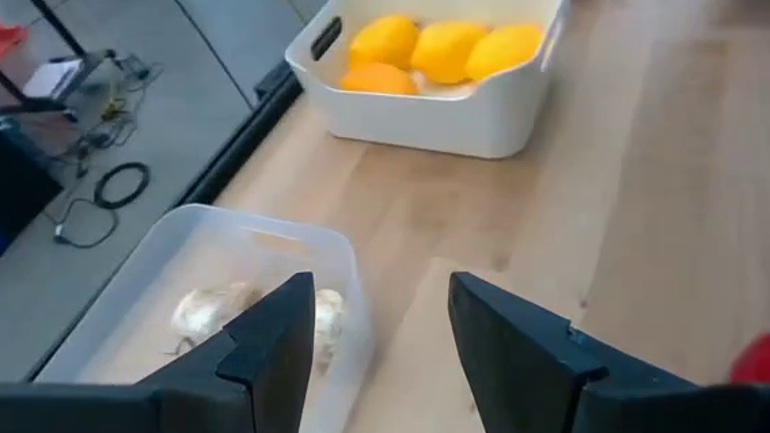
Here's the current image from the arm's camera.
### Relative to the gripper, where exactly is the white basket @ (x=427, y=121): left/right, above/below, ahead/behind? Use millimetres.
51 millimeters right, 15 millimeters up and 233 millimeters forward.

